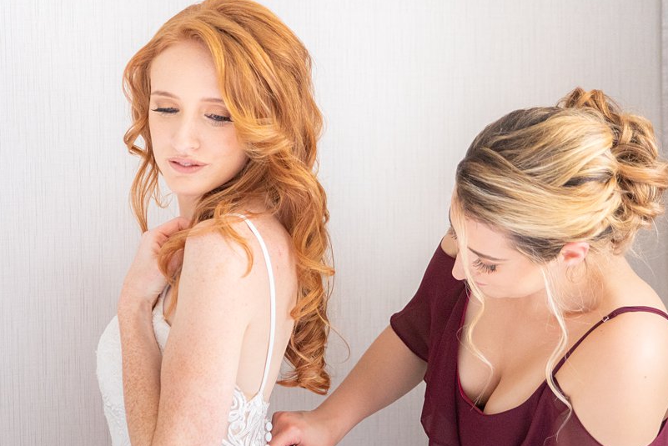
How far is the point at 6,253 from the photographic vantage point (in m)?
1.67

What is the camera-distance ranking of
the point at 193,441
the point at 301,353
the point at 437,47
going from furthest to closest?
the point at 437,47
the point at 301,353
the point at 193,441

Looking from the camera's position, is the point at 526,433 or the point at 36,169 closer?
the point at 526,433

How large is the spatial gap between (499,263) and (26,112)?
3.31ft

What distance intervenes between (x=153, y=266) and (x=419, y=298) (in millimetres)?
535

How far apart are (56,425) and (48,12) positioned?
838 mm

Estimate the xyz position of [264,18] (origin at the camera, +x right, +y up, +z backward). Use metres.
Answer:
(-0.11, 0.30, -1.30)

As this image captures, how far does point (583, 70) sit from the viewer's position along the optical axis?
1963mm

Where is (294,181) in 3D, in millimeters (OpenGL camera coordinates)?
(-61, 63, -1309)

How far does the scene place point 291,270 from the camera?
4.26 feet

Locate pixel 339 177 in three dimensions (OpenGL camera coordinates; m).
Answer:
(0.01, 0.10, -1.83)

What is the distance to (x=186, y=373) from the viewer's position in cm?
115

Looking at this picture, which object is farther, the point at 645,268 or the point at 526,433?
the point at 645,268

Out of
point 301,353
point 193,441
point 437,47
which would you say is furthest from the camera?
point 437,47

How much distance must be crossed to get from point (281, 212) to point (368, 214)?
53 centimetres

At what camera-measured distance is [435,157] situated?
1.88 m

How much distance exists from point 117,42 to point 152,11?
95 millimetres

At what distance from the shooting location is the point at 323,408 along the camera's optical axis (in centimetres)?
156

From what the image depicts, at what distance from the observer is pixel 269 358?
127cm

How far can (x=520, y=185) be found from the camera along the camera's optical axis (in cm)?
113

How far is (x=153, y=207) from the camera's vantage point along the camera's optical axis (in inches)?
68.8

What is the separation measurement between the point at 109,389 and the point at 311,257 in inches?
15.0

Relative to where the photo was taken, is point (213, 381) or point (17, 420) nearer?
point (213, 381)
